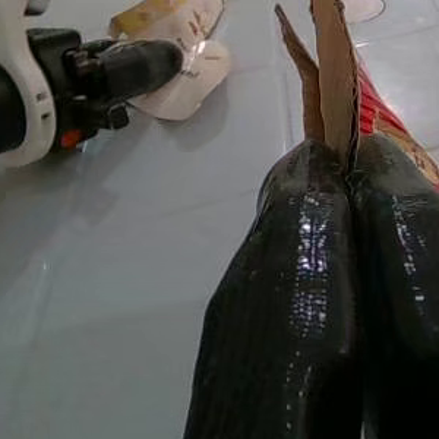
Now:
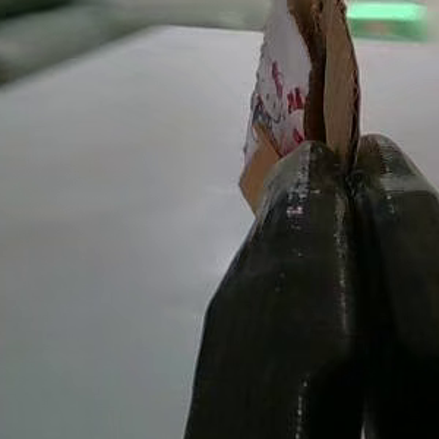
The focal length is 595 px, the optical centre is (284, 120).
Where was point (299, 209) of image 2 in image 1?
on the gripper
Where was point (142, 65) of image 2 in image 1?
out of view
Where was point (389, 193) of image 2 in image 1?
on the gripper
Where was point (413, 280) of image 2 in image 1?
on the gripper
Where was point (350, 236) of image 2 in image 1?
on the gripper
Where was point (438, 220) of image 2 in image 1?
on the gripper
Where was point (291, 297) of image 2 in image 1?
on the gripper
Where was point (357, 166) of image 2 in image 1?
on the gripper
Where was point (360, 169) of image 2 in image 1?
on the gripper
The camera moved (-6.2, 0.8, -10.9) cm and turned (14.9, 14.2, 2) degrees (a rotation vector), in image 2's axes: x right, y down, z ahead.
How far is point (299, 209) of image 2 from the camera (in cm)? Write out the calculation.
Match in image 1: it moves with the camera, so can't triangulate
Depth by eye: about 7.1 cm
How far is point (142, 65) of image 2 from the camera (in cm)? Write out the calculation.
Match in image 1: out of view, so can't triangulate
Depth by eye: about 84.2 cm
